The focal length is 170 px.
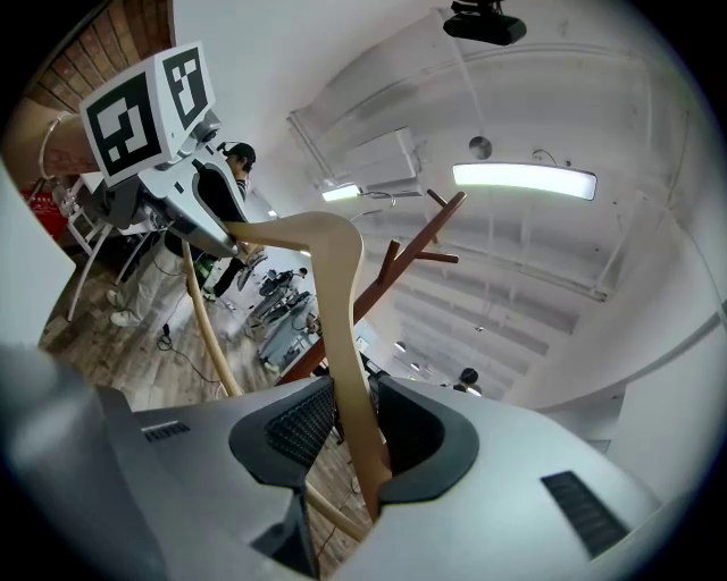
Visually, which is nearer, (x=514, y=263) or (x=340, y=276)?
(x=340, y=276)

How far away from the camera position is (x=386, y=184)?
1.855 meters

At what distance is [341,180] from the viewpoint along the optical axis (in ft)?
7.848

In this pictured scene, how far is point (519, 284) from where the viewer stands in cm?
226.4

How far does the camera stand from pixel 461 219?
2207 mm

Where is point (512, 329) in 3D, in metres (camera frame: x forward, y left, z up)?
(3.003, -3.301, -0.872)

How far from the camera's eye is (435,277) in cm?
380.3

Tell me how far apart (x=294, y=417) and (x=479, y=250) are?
2961 mm

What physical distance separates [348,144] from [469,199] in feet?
6.313

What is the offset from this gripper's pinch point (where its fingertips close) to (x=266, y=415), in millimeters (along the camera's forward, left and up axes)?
(-51, 32, 1)

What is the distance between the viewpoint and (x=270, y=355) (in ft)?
7.998

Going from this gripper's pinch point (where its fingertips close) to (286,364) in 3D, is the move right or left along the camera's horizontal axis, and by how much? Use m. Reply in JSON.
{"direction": "left", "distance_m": 1.236}

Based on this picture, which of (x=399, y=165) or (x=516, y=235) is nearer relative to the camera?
(x=399, y=165)

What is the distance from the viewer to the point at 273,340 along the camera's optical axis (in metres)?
2.503

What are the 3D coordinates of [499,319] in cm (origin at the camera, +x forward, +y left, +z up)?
(316.1, -300.9, -64.9)

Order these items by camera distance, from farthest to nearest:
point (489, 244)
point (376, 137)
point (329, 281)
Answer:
point (489, 244), point (376, 137), point (329, 281)

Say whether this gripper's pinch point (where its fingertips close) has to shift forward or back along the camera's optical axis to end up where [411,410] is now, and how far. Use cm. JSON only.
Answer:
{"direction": "back", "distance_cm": 3.9}

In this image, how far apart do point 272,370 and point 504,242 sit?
385.0 cm

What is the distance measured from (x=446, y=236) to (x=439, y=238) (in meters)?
0.160

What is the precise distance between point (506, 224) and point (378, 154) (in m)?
1.793

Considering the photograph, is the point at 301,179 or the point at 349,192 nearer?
the point at 349,192

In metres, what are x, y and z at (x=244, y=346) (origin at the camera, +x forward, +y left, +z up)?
(2.191, 1.745, -0.844)

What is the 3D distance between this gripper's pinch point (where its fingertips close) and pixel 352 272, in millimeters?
65

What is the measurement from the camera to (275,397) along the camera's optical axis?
7.0cm

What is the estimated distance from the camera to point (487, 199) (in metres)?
1.698

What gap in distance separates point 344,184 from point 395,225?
1336 millimetres

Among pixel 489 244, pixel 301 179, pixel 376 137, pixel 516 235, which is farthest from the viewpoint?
pixel 301 179
